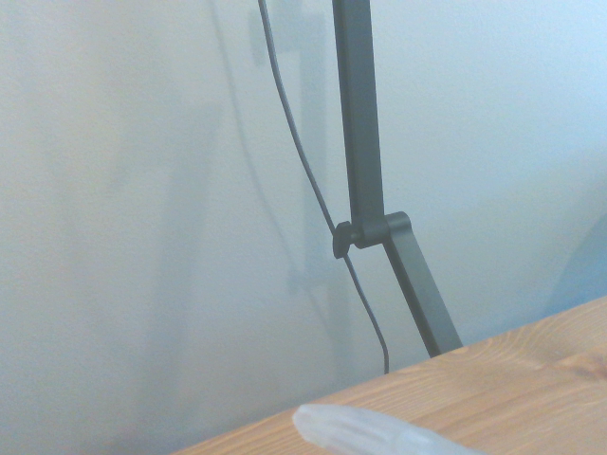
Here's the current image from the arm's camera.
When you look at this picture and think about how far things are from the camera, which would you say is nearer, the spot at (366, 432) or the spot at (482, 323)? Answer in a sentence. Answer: Out of the spot at (366, 432) and the spot at (482, 323), closest to the camera is the spot at (366, 432).
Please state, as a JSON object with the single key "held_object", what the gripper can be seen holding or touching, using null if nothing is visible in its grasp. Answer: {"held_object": null}
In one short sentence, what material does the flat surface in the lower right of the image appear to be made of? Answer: The surface appears to be made of wood.
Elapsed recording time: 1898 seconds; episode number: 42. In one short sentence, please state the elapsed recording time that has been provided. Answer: The elapsed recording time is 1898 seconds.
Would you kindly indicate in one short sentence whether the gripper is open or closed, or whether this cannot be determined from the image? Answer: It cannot be determined from the image whether the gripper is open or closed.
